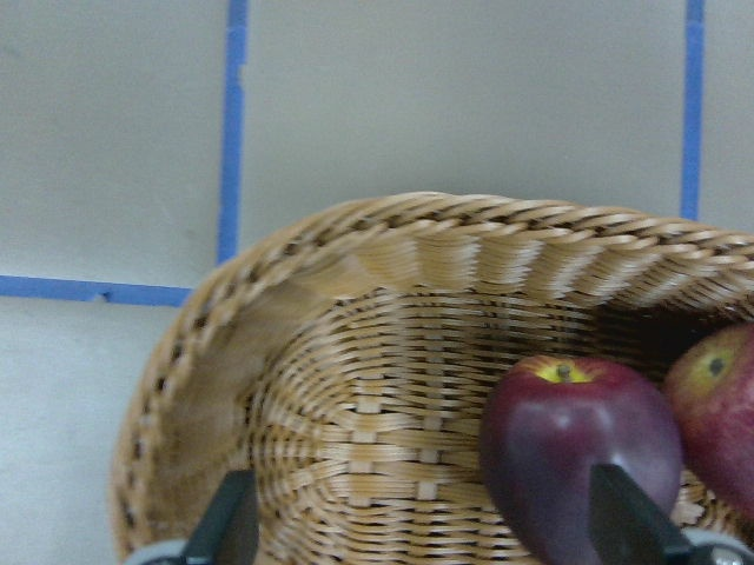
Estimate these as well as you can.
**Question:** If the camera pans right, will the apple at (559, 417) drift toward the middle of the frame?
**Answer:** yes

**Question:** Pulling the apple toward the side edge of the photo it's closest to: left or right?
**Answer:** right

